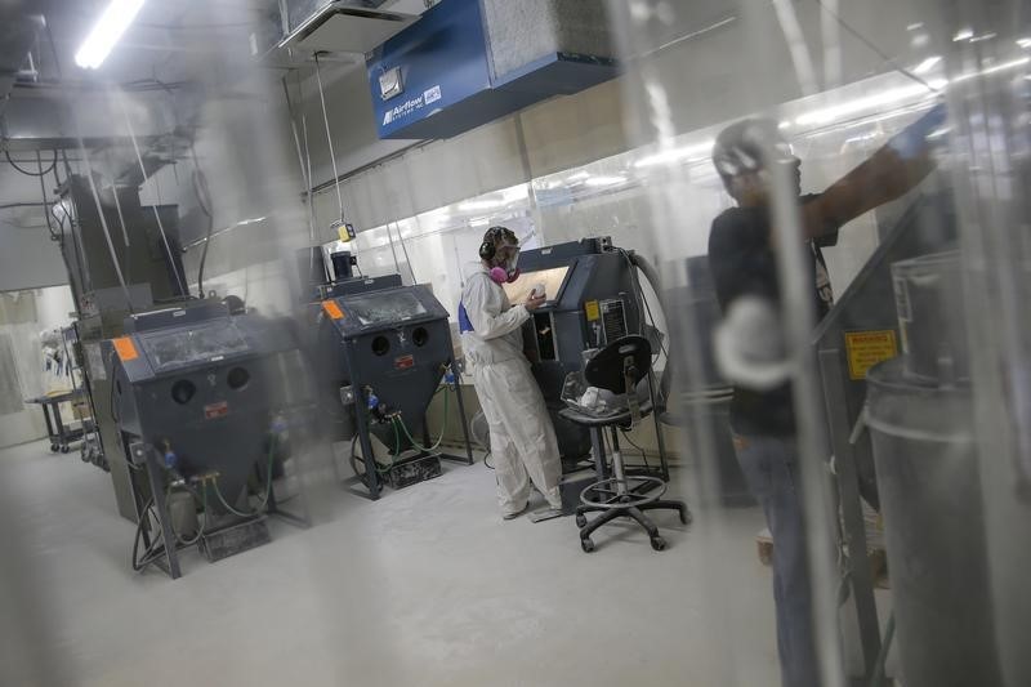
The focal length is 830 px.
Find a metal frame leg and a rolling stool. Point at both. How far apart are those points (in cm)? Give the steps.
Metal frame leg: at (851, 508), depth: about 220.3 cm
Rolling stool: at (621, 489), depth: about 468.4 cm
Offset across the image: about 48.1 cm
Depth offset = 468.4 - 220.3 = 248.1 cm
Straight-line distance = sqrt(offset across the image^2 + depth offset^2) = sqrt(48.1^2 + 248.1^2) = 252.7 cm
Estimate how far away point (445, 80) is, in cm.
515.4
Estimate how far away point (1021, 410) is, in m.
2.045
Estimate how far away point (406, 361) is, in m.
6.201
